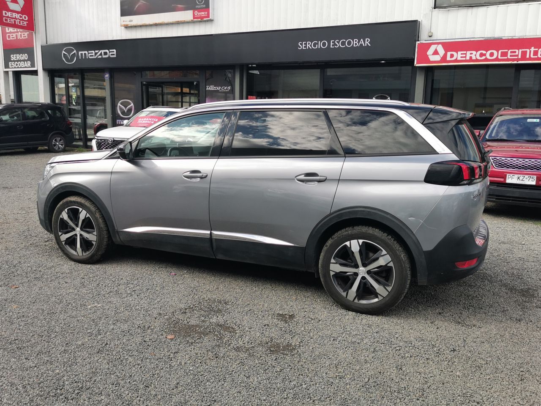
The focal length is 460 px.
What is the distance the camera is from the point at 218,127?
4.33 meters

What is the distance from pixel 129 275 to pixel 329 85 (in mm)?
10887

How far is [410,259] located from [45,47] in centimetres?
1978

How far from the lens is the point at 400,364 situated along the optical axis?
9.97 feet

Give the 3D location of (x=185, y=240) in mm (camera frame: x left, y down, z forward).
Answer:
(812, 352, 4395)

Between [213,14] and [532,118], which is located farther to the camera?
[213,14]

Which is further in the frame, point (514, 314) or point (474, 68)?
point (474, 68)

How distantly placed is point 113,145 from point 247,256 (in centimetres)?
807

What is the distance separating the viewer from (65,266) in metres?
4.82

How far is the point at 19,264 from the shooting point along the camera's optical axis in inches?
191

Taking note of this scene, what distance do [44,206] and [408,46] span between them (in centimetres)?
1032

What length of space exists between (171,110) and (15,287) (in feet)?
29.8

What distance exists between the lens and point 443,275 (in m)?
3.56

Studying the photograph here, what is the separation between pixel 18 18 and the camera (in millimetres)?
18312

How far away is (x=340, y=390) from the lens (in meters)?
2.74

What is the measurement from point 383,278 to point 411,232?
1.48 feet

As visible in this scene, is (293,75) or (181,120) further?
(293,75)

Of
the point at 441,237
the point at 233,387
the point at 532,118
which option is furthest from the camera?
the point at 532,118

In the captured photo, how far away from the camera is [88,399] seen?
8.54 ft

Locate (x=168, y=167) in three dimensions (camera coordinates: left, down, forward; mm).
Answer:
(983, -338, 4422)

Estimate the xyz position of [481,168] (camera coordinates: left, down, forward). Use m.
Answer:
(-1.68, -0.28, 3.68)

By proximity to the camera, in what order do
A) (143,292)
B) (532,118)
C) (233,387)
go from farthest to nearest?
(532,118) → (143,292) → (233,387)

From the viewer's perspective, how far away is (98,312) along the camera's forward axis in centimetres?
373
